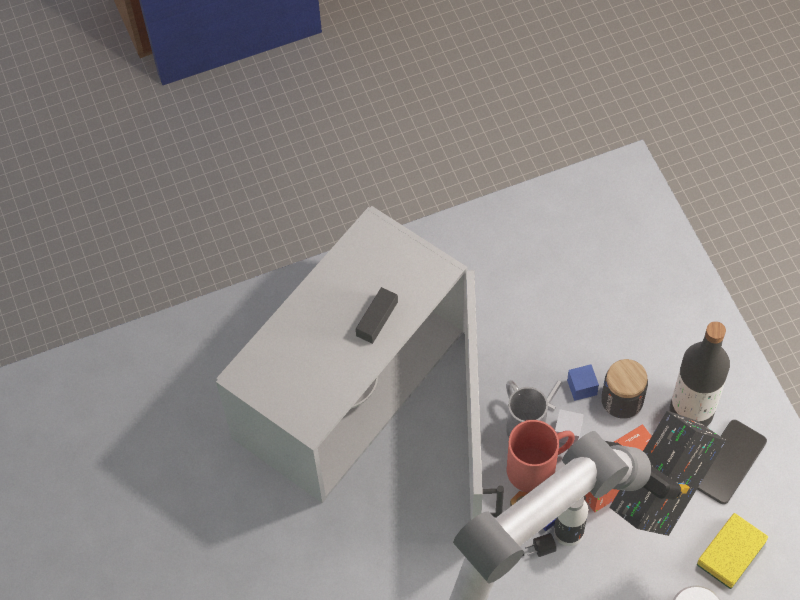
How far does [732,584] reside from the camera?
2744 millimetres

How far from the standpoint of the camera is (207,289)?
3.769 metres

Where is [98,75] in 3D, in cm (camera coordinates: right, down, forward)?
(-71.3, -53.1, 405.0)

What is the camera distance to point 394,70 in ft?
13.239

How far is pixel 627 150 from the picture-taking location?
3.167m

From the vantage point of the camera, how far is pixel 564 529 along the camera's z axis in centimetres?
274.7

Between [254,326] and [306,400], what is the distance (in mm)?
353

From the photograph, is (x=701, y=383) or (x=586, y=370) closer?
(x=701, y=383)

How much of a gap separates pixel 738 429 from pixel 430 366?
0.533 m

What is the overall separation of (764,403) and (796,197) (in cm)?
104.5

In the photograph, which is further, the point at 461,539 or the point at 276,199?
the point at 276,199

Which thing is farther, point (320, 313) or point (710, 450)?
point (320, 313)

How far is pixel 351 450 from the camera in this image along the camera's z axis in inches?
113.60

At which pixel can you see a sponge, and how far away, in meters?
(732, 550), 2.768 meters

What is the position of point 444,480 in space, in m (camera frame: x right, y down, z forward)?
(0.074, 0.302, 2.866)

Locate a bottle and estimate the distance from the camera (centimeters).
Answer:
[571,524], 271.9 centimeters

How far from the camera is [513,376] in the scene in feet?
9.692

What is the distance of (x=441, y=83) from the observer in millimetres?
4014

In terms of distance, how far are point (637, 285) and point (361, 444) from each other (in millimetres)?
573
